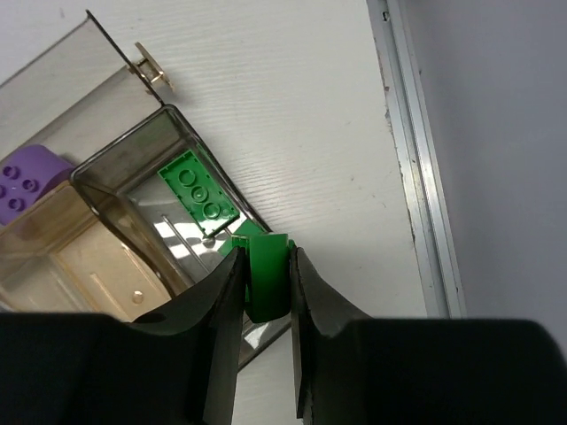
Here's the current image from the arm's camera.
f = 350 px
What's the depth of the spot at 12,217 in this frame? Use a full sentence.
Relative to the camera, the spot at 12,217 sits at a depth of 23.6 centimeters.

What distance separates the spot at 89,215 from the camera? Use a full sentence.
The spot at 89,215 appears at a camera distance of 27.4 centimeters.

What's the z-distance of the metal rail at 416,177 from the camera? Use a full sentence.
The range from the camera to the metal rail at 416,177 is 30.1 centimeters.

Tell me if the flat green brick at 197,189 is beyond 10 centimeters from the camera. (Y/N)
Y

